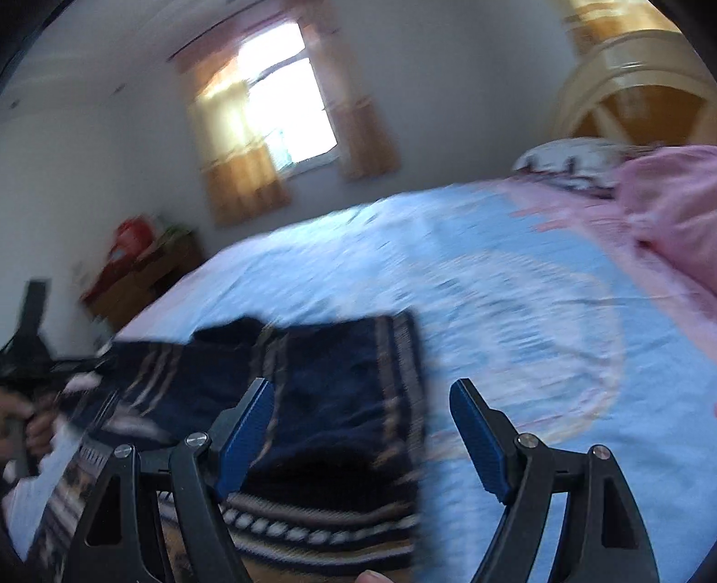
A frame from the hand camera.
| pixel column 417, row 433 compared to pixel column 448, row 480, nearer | Pixel column 448, row 480. |
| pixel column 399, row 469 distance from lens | 14 cm. |
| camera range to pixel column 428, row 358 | 25 cm. |
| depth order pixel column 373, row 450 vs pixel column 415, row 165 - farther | Pixel column 415, row 165. |
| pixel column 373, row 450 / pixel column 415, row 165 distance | 202 cm. |
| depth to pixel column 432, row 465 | 15 cm. |
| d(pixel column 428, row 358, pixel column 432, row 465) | 11 cm. |
